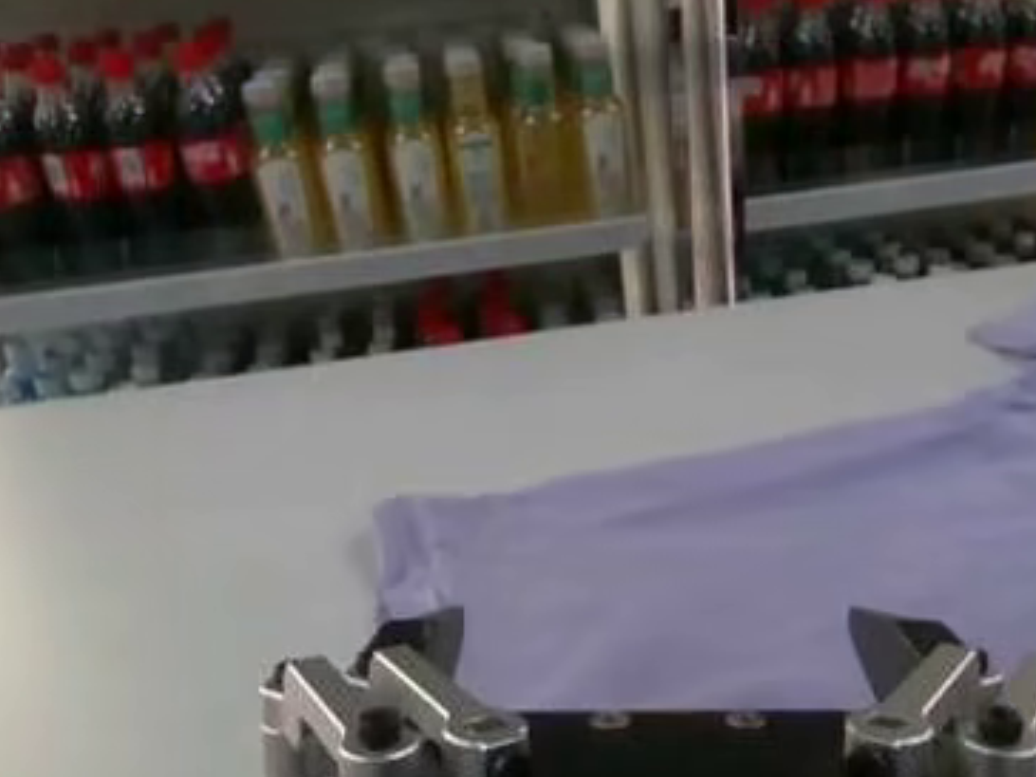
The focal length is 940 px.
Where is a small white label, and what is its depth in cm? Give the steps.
Position in the image: (345, 166)
Edges: (339, 148), (360, 249)
Size in pixels = sqrt((360 - 339)^2 + (249 - 148)^2) = 103 px
Physical size: about 11.1 cm
Depth = focal length * physical size / size in pixels = 940 * 11.1 / 103 = 101.3 cm
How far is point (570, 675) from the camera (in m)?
0.306
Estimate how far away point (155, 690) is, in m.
0.316
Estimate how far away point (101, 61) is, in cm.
97.3
